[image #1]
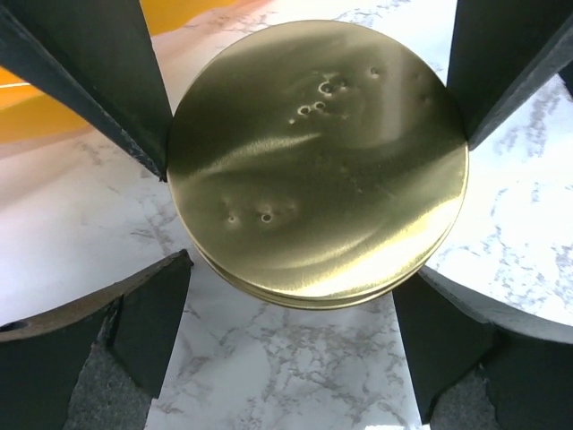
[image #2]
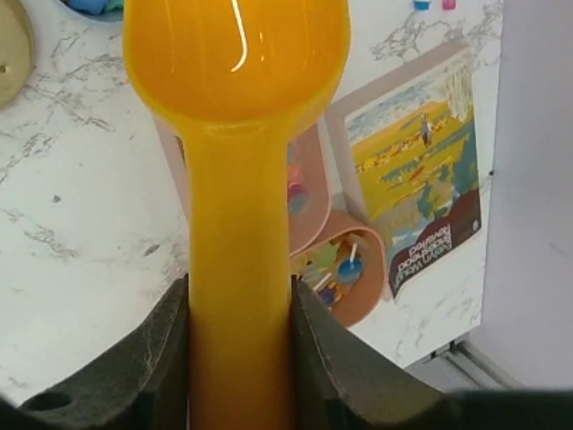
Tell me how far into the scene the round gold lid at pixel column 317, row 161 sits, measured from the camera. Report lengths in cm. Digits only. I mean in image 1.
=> 9.1
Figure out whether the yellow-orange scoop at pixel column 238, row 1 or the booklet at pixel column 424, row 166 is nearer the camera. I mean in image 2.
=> yellow-orange scoop
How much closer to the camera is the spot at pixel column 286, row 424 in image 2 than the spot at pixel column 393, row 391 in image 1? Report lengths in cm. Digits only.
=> 3.4
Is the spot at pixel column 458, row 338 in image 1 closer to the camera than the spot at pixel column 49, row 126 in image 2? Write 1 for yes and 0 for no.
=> 1
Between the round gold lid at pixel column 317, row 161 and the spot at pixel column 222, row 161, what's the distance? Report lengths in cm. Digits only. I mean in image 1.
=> 2.5
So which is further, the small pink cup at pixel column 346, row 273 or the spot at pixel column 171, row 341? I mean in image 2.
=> small pink cup at pixel column 346, row 273
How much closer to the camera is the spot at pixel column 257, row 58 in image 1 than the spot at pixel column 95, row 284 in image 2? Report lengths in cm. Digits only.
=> 29.5
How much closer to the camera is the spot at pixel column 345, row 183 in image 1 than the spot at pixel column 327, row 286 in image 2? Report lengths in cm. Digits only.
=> 39.1
